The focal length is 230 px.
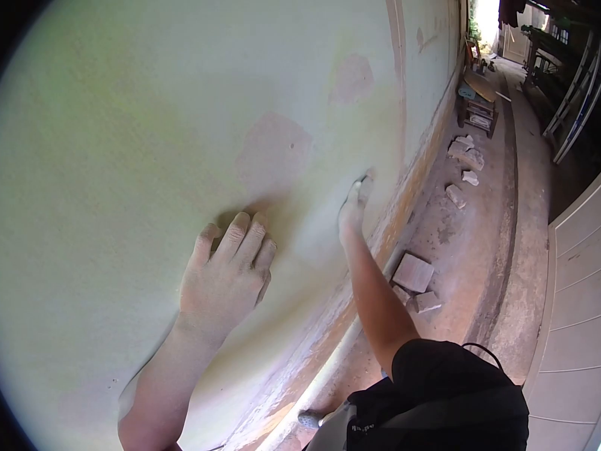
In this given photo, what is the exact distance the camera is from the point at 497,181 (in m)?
1.569

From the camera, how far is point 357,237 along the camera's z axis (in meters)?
0.465

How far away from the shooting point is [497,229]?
1.380 m

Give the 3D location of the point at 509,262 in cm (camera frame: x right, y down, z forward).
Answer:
(158.3, 26.9, 120.4)

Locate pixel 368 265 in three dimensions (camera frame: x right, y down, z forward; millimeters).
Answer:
(136, 80, 445)

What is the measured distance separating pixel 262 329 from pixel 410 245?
1390mm

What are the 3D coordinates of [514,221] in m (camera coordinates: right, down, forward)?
(1.831, -0.050, 1.352)

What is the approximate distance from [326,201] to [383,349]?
0.297 metres

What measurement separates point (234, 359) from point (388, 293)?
323 mm

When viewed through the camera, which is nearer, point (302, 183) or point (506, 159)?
point (302, 183)

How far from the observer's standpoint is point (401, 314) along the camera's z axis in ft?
1.254

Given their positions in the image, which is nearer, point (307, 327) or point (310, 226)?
point (310, 226)

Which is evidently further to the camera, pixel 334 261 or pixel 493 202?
pixel 493 202

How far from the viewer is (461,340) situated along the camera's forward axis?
1.071 m

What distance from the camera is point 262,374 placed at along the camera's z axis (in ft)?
1.693

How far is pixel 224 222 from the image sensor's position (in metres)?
0.254

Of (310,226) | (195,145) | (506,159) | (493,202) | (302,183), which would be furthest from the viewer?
(506,159)

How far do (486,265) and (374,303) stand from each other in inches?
57.98

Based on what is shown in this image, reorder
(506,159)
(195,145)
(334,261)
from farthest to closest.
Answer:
(506,159) > (334,261) > (195,145)

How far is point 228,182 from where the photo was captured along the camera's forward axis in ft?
0.779

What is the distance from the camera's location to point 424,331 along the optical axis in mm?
1185

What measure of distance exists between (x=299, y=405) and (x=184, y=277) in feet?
4.496

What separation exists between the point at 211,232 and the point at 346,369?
1.329 meters
